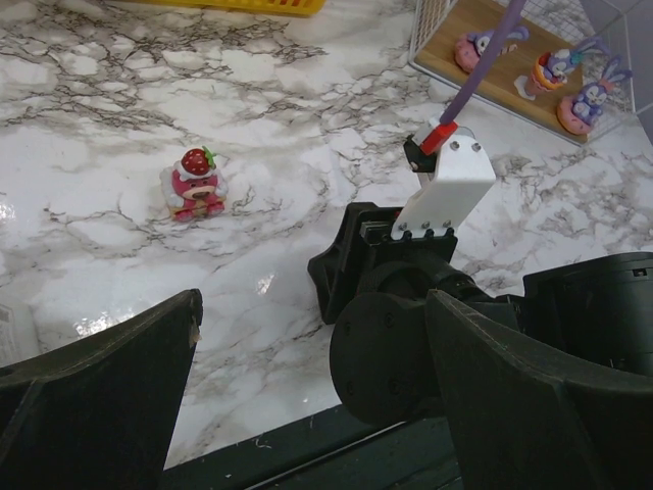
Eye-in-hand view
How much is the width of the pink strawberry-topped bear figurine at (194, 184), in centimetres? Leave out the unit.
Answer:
5
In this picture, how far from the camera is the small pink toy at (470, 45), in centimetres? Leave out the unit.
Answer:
51
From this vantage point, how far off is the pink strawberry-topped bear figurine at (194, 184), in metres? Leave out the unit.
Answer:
0.32
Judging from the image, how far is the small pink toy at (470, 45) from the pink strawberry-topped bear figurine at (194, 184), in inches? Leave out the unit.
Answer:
16
